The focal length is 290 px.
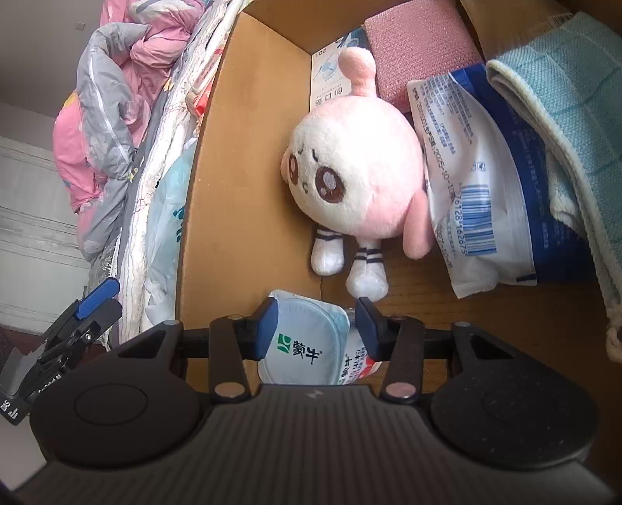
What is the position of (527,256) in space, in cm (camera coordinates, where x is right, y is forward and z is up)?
(9.4, 10.4, -0.8)

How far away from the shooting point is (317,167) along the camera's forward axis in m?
0.15

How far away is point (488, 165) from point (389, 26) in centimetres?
15.9

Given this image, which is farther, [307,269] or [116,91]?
[116,91]

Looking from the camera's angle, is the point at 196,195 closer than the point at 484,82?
No

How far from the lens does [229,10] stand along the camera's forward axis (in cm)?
66.5

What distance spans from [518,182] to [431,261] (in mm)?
80

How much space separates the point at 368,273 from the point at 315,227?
0.07 m

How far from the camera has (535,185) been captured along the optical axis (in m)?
0.10

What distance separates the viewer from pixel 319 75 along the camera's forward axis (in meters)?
0.25

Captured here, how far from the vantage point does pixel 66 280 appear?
1983mm

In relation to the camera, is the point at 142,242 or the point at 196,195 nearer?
the point at 196,195

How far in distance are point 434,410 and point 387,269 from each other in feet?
0.47

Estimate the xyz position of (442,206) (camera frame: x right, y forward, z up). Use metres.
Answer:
(0.064, 0.136, 0.016)

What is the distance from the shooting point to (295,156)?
0.17 meters

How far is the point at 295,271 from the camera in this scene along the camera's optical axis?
211 millimetres

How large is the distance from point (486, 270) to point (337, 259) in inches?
4.25

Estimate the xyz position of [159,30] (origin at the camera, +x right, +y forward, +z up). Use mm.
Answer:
(-597, 777, 793)

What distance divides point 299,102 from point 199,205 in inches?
5.61

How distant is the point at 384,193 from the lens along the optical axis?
0.481ft

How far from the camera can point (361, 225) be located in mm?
161

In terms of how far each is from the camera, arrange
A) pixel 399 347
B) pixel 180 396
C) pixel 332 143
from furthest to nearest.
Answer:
pixel 332 143 → pixel 399 347 → pixel 180 396

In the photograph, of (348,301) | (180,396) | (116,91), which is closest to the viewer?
(180,396)
